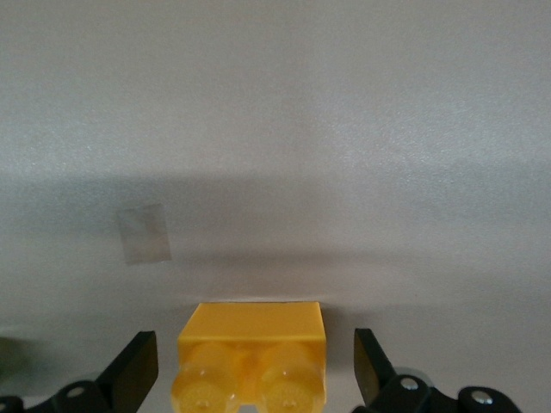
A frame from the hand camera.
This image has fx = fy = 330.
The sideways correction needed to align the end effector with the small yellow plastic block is 0.1 inches left.
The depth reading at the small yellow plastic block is 5.5 inches.
